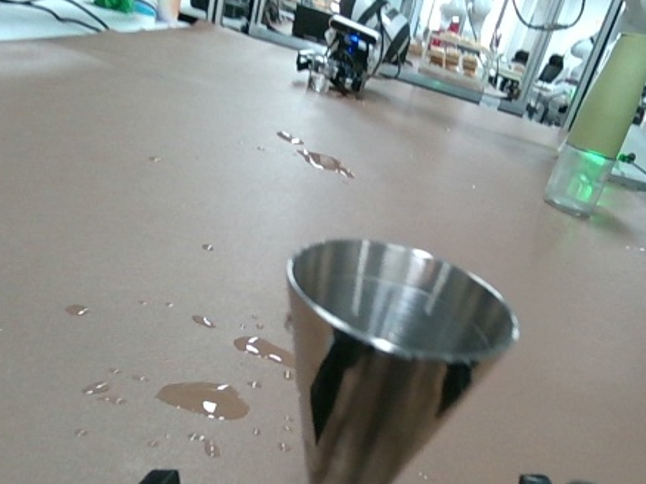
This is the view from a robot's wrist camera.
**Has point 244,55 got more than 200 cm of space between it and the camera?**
Nope

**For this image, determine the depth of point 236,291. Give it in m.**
0.342 m

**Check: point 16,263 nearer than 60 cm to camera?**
Yep

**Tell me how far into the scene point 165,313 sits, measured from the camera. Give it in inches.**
11.9 in

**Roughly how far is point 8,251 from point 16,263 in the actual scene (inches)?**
0.6 in

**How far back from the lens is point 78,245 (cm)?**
35.0 cm

